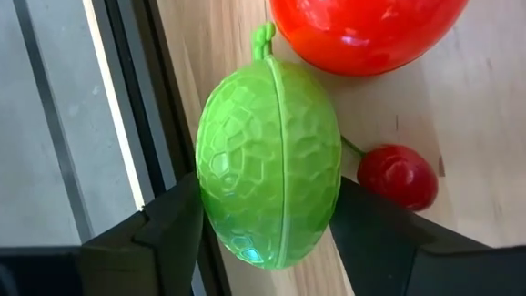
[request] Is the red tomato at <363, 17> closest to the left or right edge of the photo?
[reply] right
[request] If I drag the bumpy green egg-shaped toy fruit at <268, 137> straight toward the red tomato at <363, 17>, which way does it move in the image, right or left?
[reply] right
